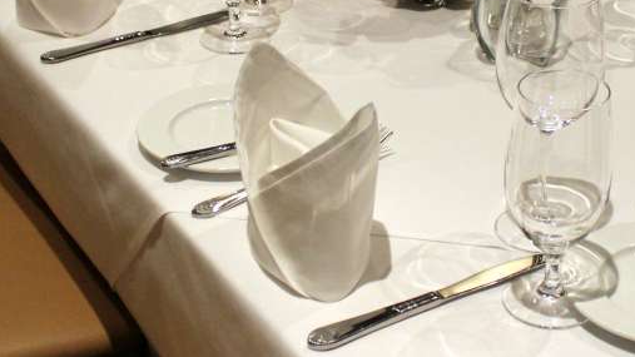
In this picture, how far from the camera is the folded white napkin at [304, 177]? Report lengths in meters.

1.507 meters, roughly.

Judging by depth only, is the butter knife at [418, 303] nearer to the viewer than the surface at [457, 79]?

yes

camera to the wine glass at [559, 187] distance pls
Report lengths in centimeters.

Maybe 146.2 centimeters.

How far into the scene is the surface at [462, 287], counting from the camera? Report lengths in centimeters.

About 152.8 centimeters from the camera.

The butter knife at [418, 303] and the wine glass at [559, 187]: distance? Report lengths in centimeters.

Roughly 14.6 centimeters.

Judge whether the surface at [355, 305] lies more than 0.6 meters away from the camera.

yes

